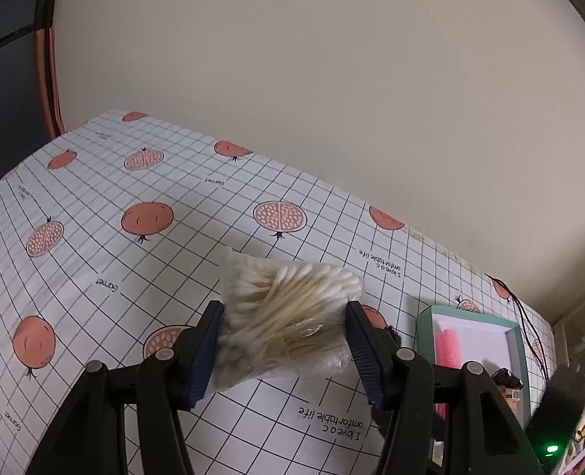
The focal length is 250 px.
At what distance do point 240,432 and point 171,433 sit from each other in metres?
0.168

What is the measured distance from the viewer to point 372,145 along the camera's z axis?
39.3 centimetres

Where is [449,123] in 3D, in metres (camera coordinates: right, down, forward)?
(0.253, -0.183, 0.314)

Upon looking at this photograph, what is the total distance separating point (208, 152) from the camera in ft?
1.333

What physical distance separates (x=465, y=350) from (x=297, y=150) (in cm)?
43.2

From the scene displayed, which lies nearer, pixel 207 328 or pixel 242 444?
pixel 207 328

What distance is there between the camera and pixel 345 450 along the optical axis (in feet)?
0.538

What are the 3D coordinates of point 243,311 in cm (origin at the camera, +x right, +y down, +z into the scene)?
(-2.3, 3.5, 11.5)

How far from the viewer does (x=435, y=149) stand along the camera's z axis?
1.146ft

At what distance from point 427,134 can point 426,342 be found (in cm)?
31.1

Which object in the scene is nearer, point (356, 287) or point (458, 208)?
point (356, 287)

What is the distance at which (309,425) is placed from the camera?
0.582ft

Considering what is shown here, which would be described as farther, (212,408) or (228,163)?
(228,163)

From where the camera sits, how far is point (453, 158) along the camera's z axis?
342mm

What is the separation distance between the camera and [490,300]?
33.4cm

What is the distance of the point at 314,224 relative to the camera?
1.137 feet

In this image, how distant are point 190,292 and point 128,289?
70mm
